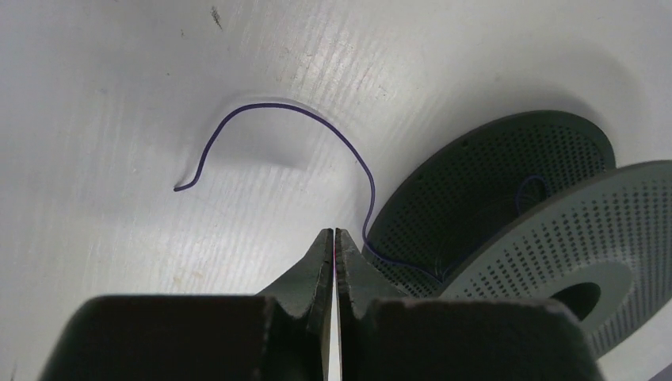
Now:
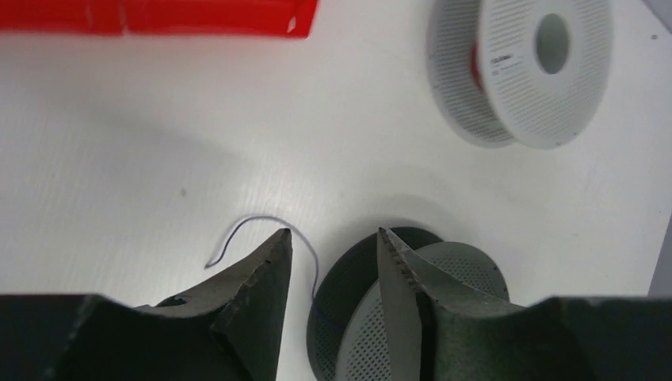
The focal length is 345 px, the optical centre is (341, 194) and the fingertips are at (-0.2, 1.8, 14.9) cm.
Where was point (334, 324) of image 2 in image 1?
[406, 263]
